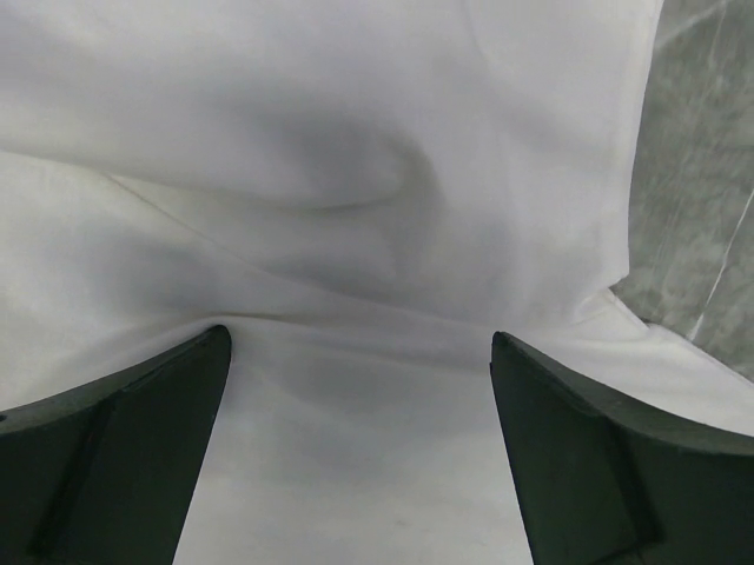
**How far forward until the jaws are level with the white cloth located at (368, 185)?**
approximately 1.6 inches

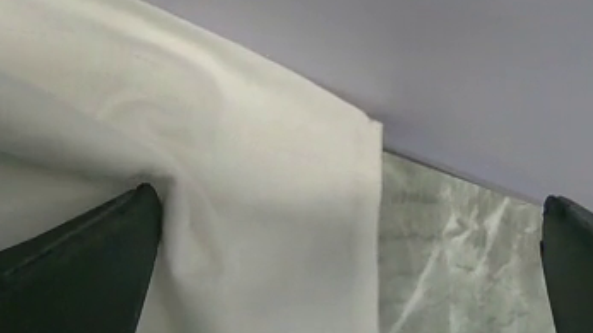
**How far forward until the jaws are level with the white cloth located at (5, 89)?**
approximately 0.5 inches

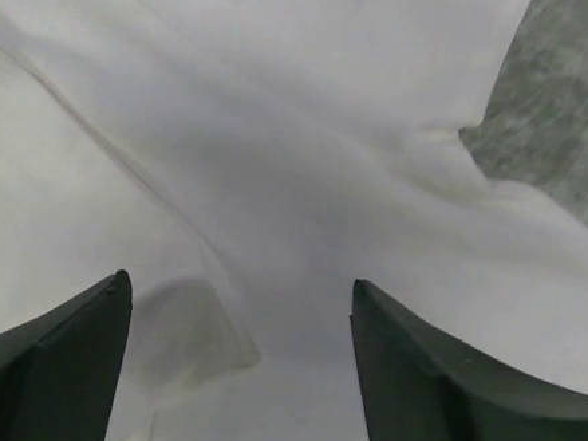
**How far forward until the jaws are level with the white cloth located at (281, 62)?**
approximately 2.9 inches

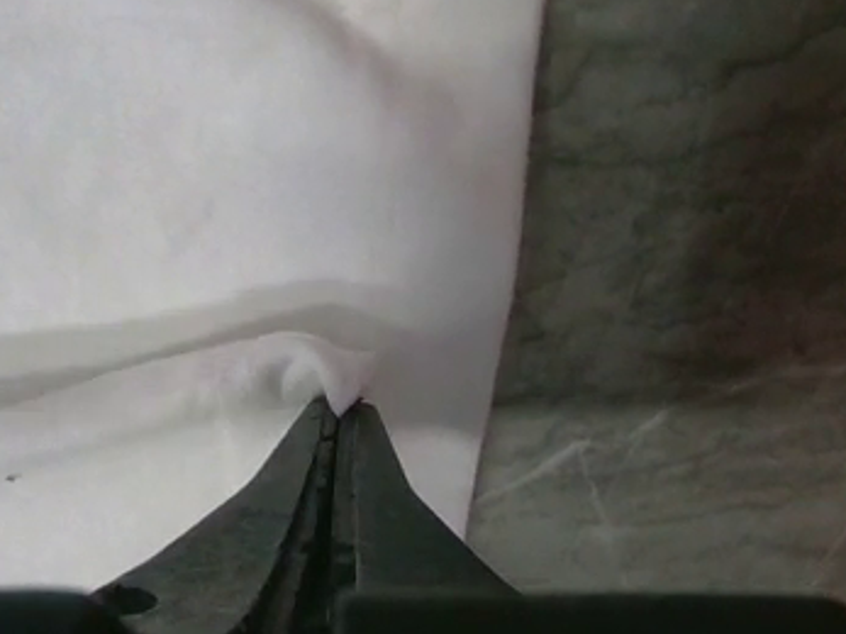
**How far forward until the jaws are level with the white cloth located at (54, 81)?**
approximately 1.0 inches

